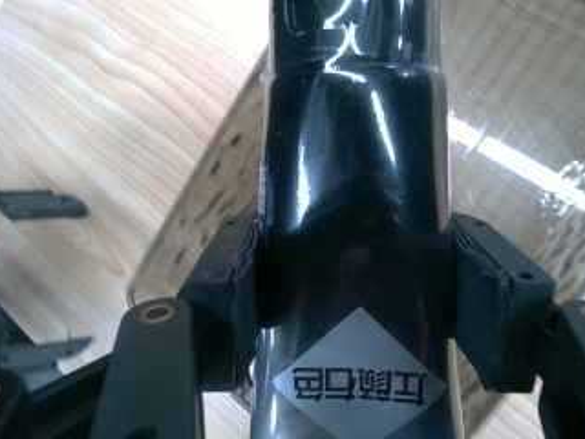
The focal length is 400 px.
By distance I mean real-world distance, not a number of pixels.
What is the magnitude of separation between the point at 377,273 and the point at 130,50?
0.905 ft

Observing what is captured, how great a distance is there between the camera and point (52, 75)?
1.019ft

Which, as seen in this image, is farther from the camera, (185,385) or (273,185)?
(273,185)

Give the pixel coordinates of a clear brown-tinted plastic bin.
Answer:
[571,165]

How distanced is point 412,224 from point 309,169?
0.078ft

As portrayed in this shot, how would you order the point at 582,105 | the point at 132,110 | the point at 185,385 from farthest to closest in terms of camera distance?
the point at 132,110 > the point at 582,105 > the point at 185,385

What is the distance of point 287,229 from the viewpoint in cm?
8.4

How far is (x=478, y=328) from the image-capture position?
0.08 m

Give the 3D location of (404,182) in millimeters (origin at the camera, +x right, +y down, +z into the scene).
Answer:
(23, -8, 79)

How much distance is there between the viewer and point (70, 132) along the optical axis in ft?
1.00

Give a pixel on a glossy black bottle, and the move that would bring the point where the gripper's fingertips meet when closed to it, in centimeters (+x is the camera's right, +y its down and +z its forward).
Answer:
(351, 156), offset (-0.4, -1.9, -3.2)

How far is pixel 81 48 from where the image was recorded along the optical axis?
300 mm

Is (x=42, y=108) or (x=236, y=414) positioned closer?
(x=236, y=414)

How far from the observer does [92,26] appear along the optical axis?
11.65 inches

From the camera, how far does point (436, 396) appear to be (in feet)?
0.25

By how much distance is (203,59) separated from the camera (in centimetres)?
26.4

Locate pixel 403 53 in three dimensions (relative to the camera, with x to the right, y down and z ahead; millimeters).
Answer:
(23, -34, 79)

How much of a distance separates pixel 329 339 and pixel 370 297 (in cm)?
1.2

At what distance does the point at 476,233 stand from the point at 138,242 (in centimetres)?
25.1
